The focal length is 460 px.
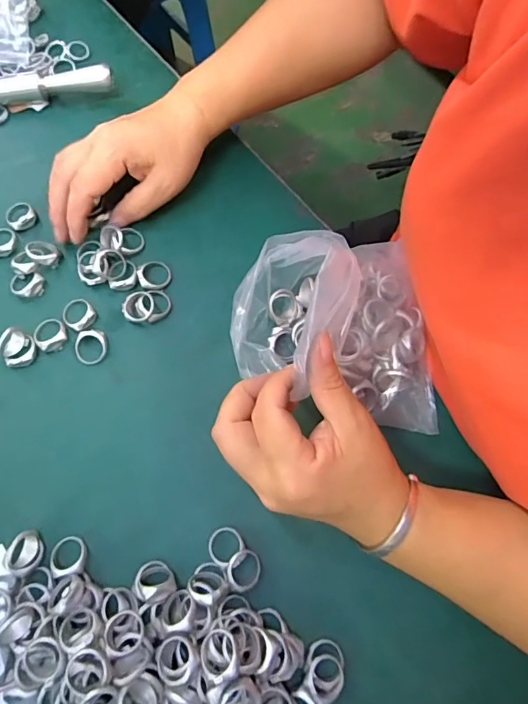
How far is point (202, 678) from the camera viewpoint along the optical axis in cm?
26.1

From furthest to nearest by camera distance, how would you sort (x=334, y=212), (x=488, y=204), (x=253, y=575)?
(x=334, y=212) → (x=253, y=575) → (x=488, y=204)

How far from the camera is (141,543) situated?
30.5cm

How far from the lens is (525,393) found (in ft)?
0.819

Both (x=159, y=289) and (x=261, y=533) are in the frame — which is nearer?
(x=261, y=533)

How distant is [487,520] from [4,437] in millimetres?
312

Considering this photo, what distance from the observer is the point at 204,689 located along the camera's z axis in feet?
0.841

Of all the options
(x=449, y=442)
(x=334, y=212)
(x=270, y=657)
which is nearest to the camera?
(x=270, y=657)

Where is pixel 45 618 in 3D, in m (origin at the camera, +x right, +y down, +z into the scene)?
(-0.129, 0.156, 0.274)

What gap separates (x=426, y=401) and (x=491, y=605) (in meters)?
0.124

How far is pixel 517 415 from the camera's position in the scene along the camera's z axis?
255 mm

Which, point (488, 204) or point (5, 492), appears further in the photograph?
point (5, 492)

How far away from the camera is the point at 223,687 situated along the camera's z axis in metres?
0.254

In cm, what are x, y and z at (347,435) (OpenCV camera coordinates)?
(4.3, 4.3, 24.7)

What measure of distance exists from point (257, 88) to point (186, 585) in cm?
34.8

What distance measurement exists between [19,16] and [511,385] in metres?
0.507

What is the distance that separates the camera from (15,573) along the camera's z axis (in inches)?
11.37

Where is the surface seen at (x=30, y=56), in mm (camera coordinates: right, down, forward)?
(-211, -267, 390)

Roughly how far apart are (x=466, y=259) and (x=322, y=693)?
10.21 inches

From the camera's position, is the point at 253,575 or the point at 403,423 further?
the point at 403,423

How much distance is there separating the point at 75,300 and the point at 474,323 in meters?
0.274

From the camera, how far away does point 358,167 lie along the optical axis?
121.2 centimetres

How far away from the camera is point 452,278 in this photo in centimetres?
26.2
